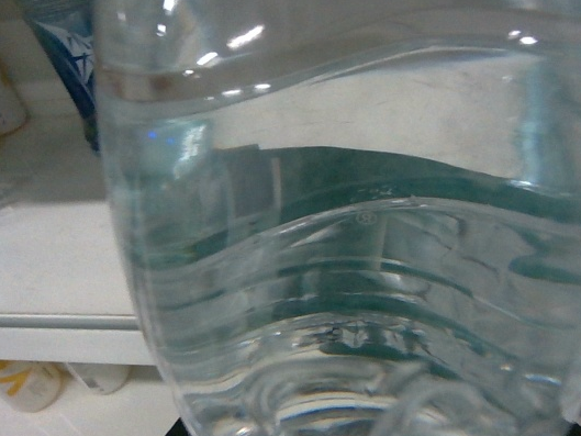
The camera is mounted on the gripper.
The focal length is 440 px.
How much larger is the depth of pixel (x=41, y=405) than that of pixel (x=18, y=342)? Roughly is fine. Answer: approximately 26 cm
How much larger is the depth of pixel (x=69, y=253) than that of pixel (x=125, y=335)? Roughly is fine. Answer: approximately 8 cm
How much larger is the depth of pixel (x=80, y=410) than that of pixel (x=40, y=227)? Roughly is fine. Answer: approximately 18 cm
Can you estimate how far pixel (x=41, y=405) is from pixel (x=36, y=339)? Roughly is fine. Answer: approximately 34 cm
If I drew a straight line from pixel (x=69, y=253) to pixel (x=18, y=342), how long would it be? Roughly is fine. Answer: approximately 8 cm
